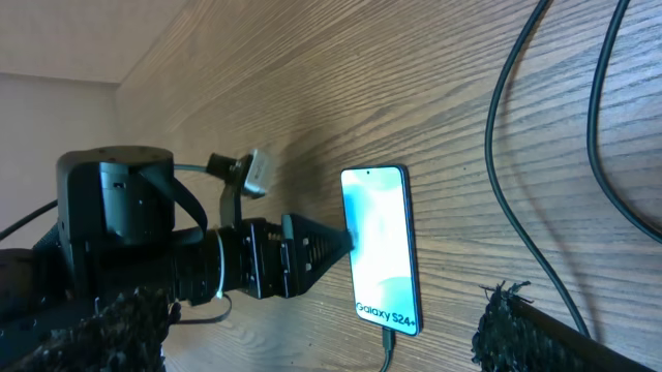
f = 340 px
Query: How long is the phone from one end to the other in centimeters?
Result: approx. 15.6 cm
Query: What distance is the phone from the camera at in centimeters?
Result: approx. 31.2 cm
